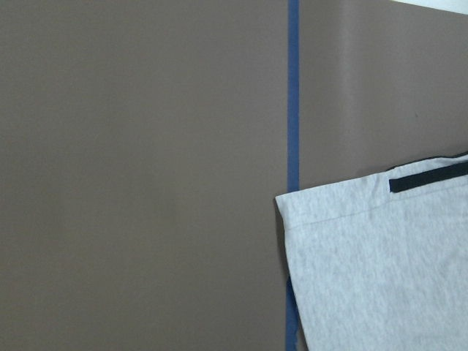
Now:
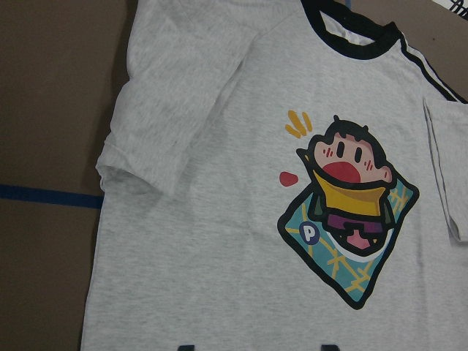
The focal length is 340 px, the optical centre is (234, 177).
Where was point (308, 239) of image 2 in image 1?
out of view
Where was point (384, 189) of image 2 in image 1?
out of view
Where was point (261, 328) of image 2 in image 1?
out of view
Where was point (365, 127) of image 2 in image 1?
out of view
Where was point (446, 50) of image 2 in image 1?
out of view
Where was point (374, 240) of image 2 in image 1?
out of view
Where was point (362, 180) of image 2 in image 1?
out of view
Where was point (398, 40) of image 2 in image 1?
out of view
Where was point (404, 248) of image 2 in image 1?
out of view
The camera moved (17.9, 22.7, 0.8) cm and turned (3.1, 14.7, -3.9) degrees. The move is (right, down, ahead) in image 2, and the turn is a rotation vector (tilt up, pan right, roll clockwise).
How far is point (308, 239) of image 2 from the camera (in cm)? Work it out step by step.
In image 1: out of view, so can't triangulate
Estimated depth ≈ 35.0 cm
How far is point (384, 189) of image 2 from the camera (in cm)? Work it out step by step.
In image 1: out of view, so can't triangulate
Estimated depth ≈ 42.0 cm
